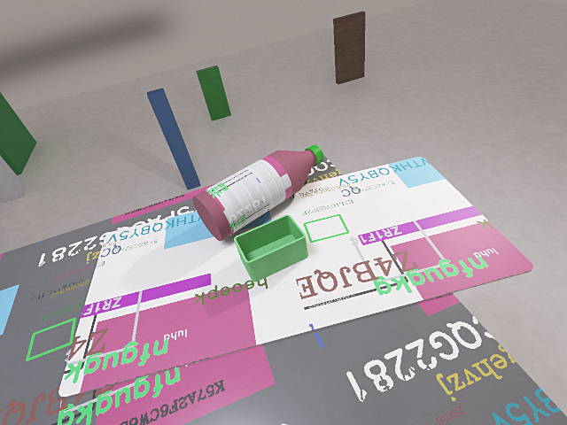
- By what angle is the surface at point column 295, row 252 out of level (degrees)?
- 90 degrees
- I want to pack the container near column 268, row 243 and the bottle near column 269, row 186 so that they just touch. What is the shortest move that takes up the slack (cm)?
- 2.4 centimeters
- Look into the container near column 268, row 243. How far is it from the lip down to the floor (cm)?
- 3.3 centimeters
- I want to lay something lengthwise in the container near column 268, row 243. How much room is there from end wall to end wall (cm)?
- 7.0 centimeters
